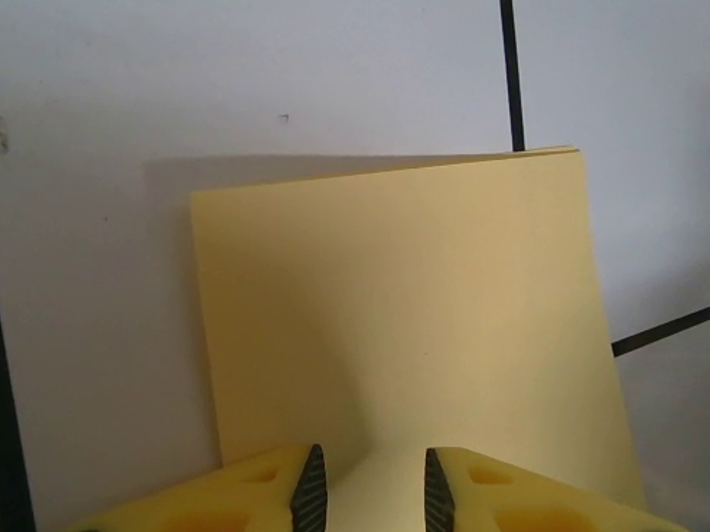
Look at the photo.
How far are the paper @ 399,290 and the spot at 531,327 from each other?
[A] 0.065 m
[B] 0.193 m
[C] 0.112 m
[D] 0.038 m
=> D
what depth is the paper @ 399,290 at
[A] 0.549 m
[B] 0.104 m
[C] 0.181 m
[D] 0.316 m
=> B
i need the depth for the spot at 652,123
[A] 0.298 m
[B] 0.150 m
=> B
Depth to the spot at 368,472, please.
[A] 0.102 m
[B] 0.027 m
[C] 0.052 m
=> A
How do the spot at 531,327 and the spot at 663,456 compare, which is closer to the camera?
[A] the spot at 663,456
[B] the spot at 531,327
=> B
